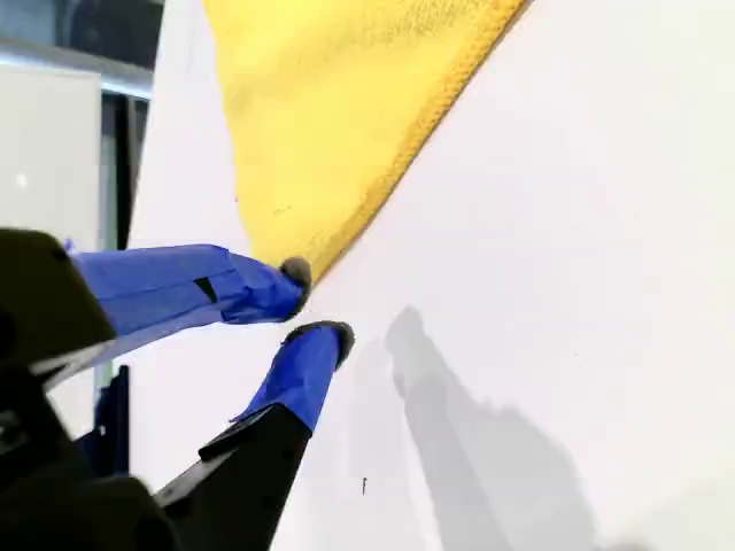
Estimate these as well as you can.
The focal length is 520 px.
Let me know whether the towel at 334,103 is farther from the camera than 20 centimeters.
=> no
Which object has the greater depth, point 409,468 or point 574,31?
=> Given point 409,468 and point 574,31, the farther one from the lens is point 409,468.
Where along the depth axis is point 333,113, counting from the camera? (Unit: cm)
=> Seen from the camera, point 333,113 lies at a depth of 16.9 centimeters.
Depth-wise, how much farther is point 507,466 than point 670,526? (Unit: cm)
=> The depth gap between point 670,526 and the farther point 507,466 is 2.8 centimeters.
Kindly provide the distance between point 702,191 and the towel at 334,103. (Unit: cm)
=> The real-world distance between point 702,191 and the towel at 334,103 is approximately 11.3 centimeters.
